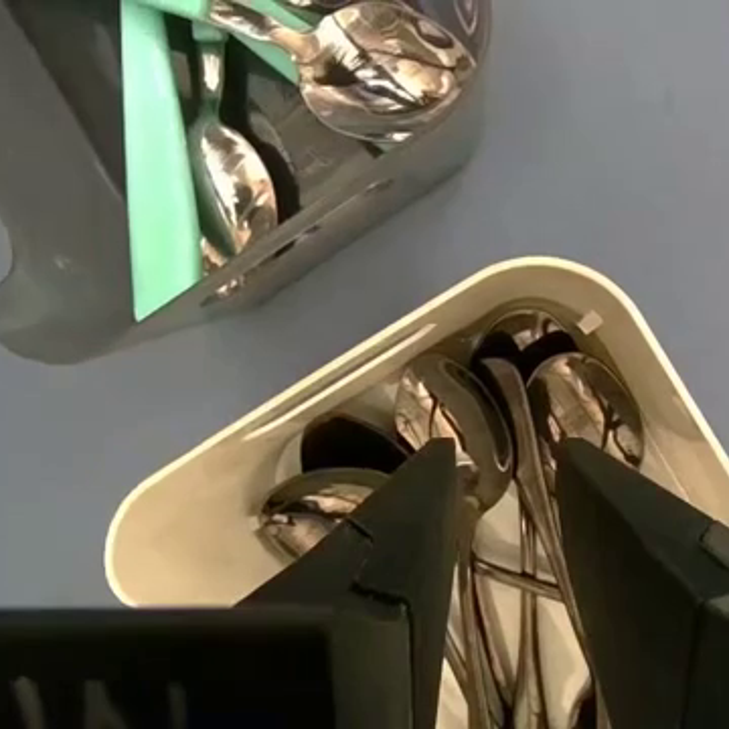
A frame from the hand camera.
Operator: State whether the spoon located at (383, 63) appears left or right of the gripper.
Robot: I'm going with left.
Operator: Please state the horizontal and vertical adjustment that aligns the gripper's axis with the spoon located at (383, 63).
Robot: Shift 3.1 cm left and 6.9 cm up.
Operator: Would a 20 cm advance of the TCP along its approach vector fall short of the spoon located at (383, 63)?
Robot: No
